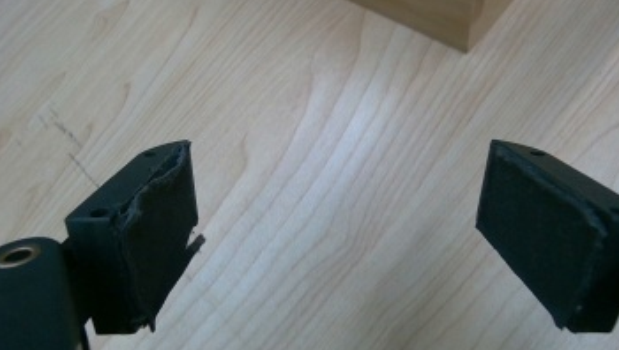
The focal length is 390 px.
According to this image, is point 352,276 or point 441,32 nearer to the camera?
point 352,276

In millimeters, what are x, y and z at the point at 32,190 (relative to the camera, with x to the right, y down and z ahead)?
(-163, 9, 225)

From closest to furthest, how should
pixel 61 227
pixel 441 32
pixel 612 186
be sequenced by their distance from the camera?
pixel 612 186 → pixel 441 32 → pixel 61 227

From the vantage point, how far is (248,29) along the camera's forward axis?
22.2cm

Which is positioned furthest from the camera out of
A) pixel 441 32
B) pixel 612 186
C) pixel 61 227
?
pixel 61 227

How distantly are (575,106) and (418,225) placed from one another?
7.8 cm

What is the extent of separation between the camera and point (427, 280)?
0.472 feet

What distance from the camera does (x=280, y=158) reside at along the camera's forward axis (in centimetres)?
18.3

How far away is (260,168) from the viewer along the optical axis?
0.604 feet

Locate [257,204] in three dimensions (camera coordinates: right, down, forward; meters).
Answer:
(-0.024, 0.013, 0.178)

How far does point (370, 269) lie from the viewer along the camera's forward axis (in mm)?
152

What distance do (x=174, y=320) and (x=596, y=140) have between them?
0.613 ft

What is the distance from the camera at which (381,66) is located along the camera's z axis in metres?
0.18

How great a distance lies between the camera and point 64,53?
0.27m

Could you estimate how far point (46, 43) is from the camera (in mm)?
279

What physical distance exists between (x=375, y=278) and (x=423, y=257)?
0.066ft

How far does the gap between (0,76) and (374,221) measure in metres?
0.29

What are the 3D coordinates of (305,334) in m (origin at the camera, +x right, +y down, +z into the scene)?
(-0.002, 0.062, 0.150)

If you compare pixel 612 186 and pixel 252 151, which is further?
pixel 252 151

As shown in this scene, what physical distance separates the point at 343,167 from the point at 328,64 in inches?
2.29

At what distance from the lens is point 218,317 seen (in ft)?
0.53

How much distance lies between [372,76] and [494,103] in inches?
2.20

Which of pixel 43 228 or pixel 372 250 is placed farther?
pixel 43 228
